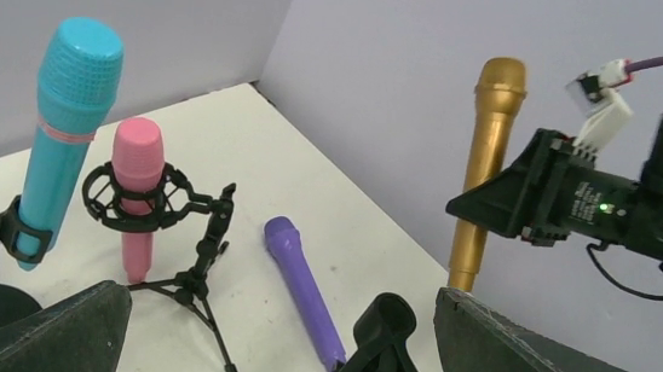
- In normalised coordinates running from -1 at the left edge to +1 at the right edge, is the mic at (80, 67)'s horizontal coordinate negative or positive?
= negative
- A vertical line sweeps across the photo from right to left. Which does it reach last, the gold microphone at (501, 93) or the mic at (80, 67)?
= the mic
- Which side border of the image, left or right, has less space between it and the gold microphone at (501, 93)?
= right
